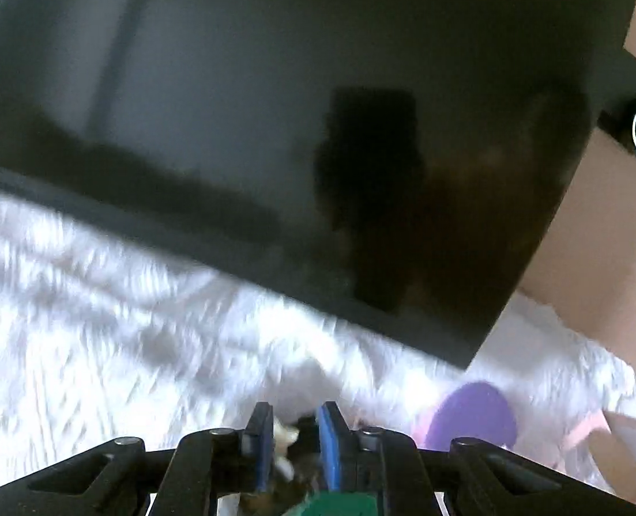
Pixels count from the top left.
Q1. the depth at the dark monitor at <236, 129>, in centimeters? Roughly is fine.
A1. 24cm

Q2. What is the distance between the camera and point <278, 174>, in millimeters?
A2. 253mm

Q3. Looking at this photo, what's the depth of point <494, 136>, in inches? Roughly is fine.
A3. 9in

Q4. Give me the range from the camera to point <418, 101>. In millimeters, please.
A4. 229mm

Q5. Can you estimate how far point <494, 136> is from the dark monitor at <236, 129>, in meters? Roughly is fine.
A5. 0.15m

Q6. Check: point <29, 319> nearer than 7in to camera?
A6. nope

